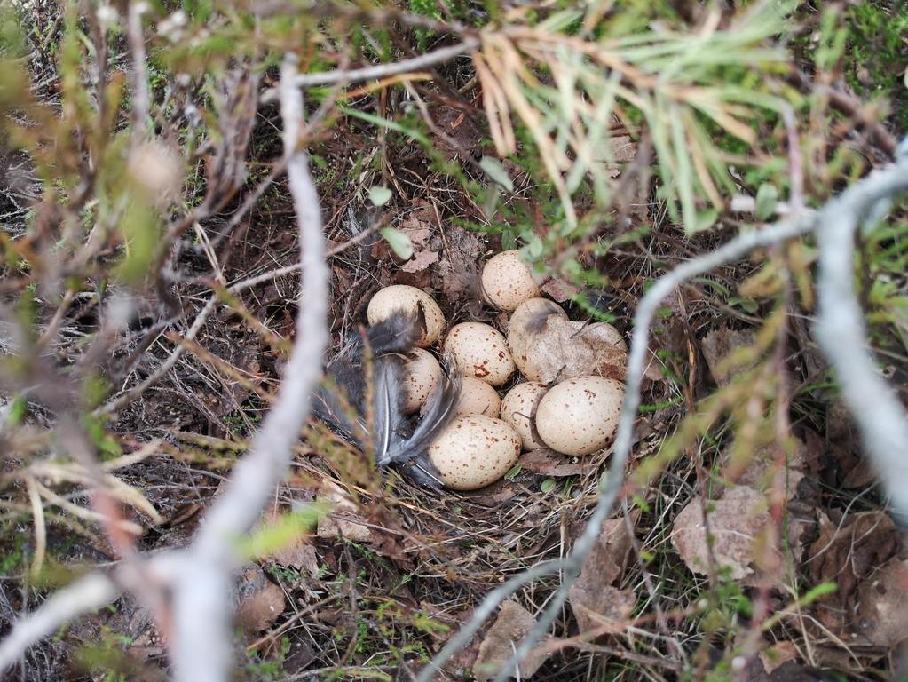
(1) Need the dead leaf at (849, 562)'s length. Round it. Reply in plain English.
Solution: Somewhere around 0.06 metres.
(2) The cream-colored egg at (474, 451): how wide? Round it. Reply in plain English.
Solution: Something like 0.04 metres.
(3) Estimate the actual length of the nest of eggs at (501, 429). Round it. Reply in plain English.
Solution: 0.20 metres.
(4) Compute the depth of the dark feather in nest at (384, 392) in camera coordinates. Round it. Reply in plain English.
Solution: Around 0.62 metres.
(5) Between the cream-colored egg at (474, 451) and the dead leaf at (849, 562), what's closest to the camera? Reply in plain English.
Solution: The dead leaf.
